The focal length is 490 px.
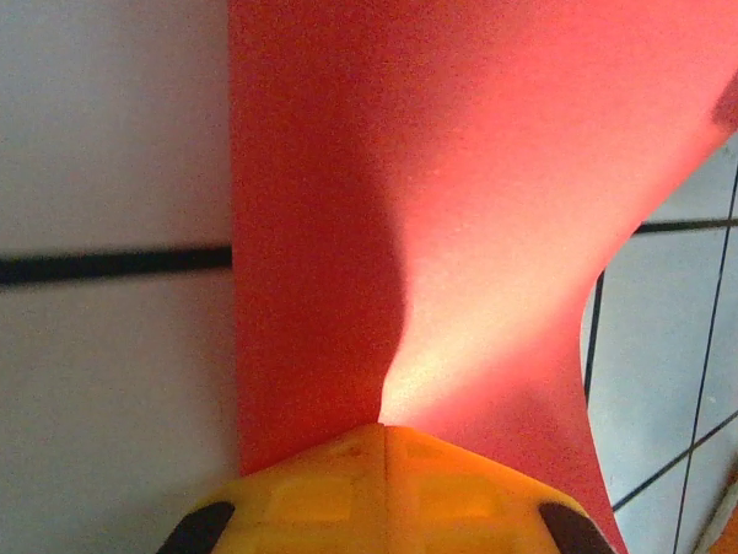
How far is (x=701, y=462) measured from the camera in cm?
22.5

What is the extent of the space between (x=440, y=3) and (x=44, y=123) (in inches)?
2.54

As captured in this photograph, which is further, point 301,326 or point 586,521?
point 301,326

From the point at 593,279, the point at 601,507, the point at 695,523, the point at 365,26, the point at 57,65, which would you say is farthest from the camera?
the point at 695,523

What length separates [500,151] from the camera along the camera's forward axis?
104 millimetres

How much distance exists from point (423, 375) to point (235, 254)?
2.02 inches

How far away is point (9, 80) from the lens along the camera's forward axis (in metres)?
0.052

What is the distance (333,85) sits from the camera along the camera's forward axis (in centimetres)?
7.7

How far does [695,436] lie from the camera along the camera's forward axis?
0.702 feet

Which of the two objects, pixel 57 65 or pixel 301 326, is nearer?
pixel 57 65

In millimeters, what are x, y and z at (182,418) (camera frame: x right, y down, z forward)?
(-27, 21, 71)

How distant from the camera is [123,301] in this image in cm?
6.3

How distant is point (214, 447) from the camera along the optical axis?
2.94 inches

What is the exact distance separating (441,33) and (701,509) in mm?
266

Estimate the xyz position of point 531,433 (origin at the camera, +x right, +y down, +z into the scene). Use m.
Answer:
(0.044, 0.042, 0.131)

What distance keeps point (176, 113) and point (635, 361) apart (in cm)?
16.0

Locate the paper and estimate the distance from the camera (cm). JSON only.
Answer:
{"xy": [472, 159], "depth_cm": 9.9}

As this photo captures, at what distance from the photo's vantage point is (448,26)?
86 millimetres
